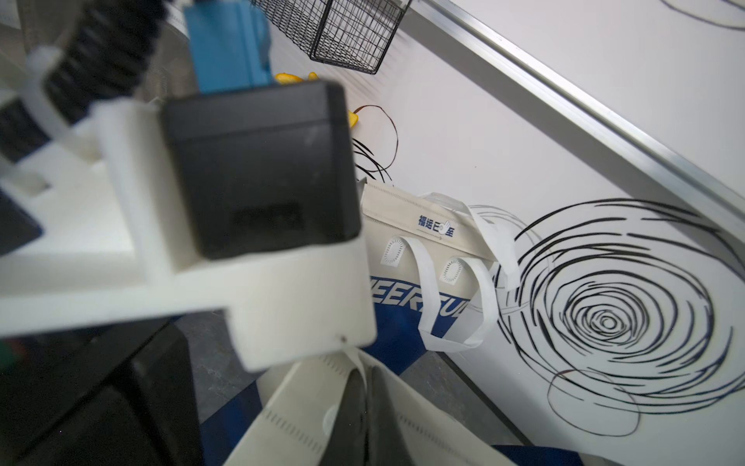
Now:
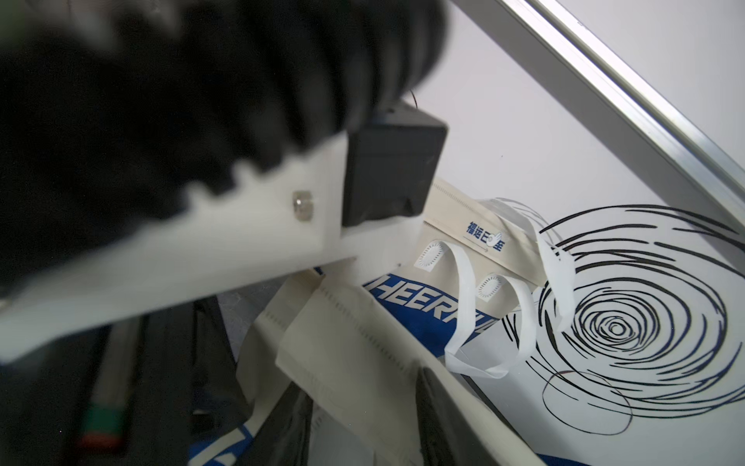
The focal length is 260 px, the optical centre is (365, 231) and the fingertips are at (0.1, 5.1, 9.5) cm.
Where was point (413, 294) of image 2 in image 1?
[387, 291]
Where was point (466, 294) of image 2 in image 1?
[427, 279]
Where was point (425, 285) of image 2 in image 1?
[396, 280]
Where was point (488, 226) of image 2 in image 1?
[437, 217]
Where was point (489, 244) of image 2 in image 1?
[441, 232]
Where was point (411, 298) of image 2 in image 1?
[386, 294]
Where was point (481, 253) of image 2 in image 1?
[436, 241]
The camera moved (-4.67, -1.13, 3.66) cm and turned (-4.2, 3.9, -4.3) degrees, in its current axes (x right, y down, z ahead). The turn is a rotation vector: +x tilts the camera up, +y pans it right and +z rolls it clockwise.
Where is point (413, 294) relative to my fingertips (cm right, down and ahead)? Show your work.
Match in image 1: (387, 291)
Lens distortion: small
Without the rotation = (387, 291) rotated by (4.2, -3.9, 4.3) degrees = (365, 272)
Parallax in x = 365 - 413 = -48 px
Pixels from centre = 365 - 365 = 0 px
Depth = (focal length * move right - pixels from centre * move ahead) / parallax = (260 * (-4.67) - 0 * 3.66) / (-48) = (-1214.2 - 0) / (-48) = -1214.2 / (-48) = 25.3 cm
Right of the camera ~ 4.7 cm
Down from the camera ~ 5.7 cm
Offset = (right, down, depth) - fingertips = (4.7, 5.7, 25.3) - (0.1, 5.1, 9.5) = (4.6, 0.6, 15.8) cm
Between the fingers? no
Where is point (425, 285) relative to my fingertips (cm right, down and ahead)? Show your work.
Match in image 1: (396, 280)
Lens distortion: small
Without the rotation = (396, 280) rotated by (4.2, -3.9, 4.3) degrees = (375, 262)
Parallax in x = 375 - 425 = -50 px
Pixels from centre = 375 - 365 = 10 px
Depth = (focal length * move right - pixels from centre * move ahead) / parallax = (260 * (-4.67) - 10 * 3.66) / (-50) = (-1214.2 - 36.6) / (-50) = -1250.8 / (-50) = 25.0 cm
Right of the camera ~ 5.8 cm
Down from the camera ~ 4.8 cm
Offset = (right, down, depth) - fingertips = (5.8, 4.8, 25.0) - (0.1, 5.1, 9.5) = (5.7, -0.3, 15.5) cm
Between the fingers? no
